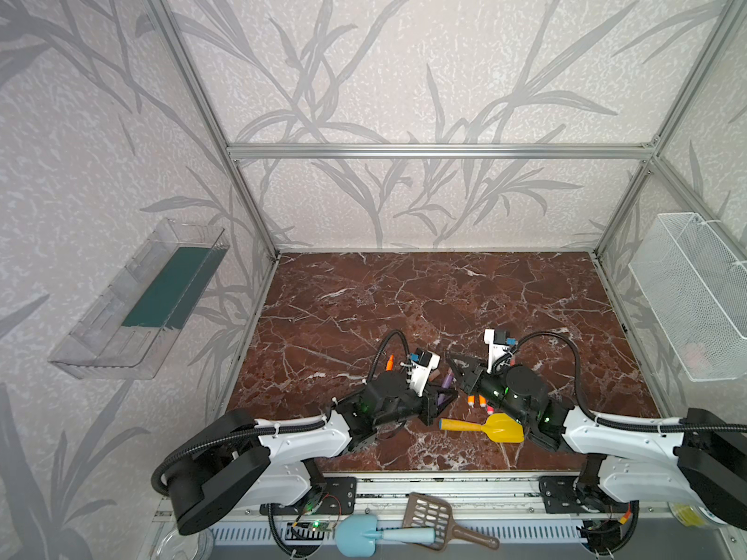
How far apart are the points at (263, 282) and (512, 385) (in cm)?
96.3
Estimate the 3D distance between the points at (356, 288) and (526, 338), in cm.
60.3
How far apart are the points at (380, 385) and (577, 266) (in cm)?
87.6
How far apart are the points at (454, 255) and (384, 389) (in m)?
0.697
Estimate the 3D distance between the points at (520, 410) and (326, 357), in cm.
56.3
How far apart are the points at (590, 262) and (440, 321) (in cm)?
60.0
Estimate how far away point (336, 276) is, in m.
1.169
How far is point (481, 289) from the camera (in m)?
1.138
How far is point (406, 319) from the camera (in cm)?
105.7
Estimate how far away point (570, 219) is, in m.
1.189
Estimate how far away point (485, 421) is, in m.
0.854
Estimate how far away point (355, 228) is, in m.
1.215
